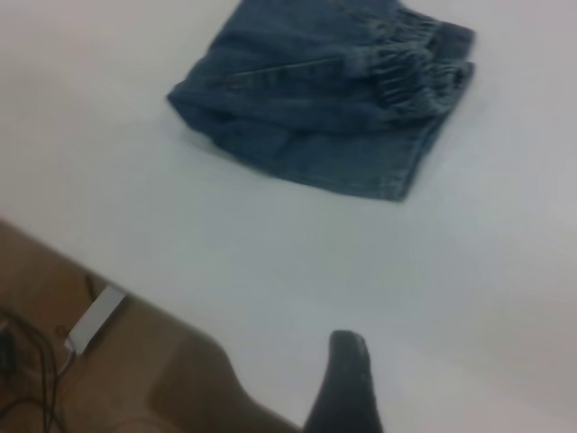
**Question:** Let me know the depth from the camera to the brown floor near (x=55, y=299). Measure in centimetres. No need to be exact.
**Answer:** I'd say 158 centimetres.

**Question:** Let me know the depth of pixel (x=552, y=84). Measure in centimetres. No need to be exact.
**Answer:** I'd say 55 centimetres.

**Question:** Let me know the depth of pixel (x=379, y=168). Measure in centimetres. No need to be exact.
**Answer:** I'd say 51 centimetres.

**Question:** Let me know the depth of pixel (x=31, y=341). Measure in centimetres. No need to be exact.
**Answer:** I'd say 152 centimetres.

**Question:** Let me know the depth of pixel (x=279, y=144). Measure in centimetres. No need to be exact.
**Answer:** I'd say 54 centimetres.

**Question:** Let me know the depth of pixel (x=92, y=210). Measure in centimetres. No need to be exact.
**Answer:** I'd say 53 centimetres.

